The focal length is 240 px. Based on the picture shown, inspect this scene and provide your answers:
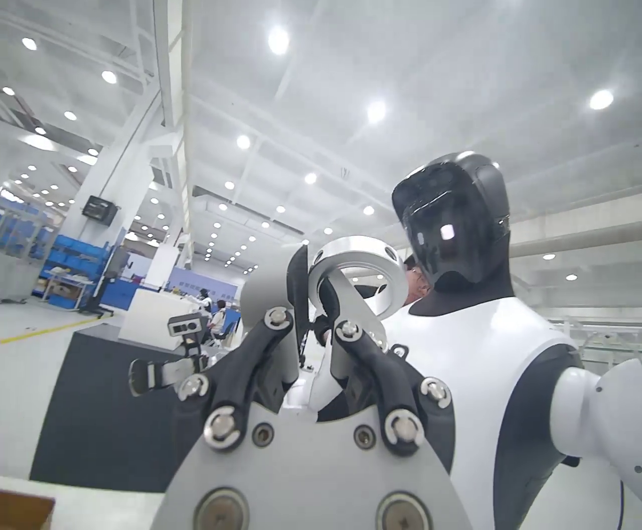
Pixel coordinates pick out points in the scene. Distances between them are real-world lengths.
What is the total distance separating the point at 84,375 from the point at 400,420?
1375mm

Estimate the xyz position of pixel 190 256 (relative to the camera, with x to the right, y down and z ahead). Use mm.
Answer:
(-4426, -476, 8568)

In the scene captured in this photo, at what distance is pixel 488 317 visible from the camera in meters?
0.317

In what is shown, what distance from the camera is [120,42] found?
441.1 centimetres

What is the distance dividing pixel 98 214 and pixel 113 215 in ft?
1.017

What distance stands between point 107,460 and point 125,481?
123 mm

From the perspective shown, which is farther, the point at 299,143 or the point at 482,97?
the point at 299,143

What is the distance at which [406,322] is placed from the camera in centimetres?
37.9

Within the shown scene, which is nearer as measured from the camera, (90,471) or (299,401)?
(299,401)

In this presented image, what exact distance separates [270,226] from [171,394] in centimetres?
849.7

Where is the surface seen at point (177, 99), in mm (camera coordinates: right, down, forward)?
(-3182, -4008, 5393)

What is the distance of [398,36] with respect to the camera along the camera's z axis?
11.907 feet

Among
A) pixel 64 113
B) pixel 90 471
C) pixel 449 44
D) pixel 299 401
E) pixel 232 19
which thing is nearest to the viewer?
pixel 299 401

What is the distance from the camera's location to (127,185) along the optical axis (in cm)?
594.9

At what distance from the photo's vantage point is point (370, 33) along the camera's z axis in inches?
145.35

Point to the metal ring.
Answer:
(389, 291)

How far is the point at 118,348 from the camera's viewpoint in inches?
39.55

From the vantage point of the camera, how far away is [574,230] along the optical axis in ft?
16.203
